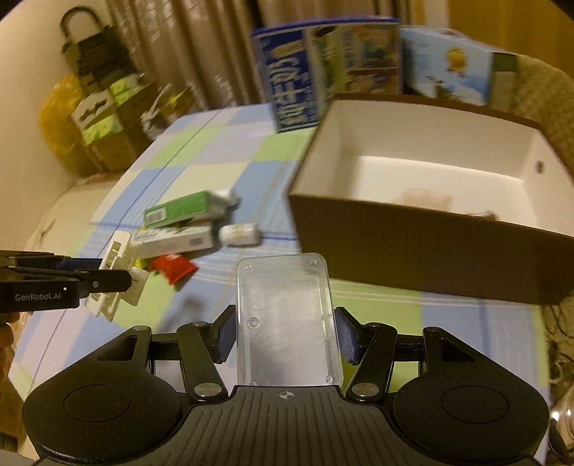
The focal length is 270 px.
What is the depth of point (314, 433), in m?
0.04
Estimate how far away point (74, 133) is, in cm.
110.0
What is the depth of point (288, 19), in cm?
106.4
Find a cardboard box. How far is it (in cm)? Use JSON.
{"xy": [381, 151], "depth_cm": 41.0}
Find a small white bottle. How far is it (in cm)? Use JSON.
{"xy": [240, 233], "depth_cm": 34.5}
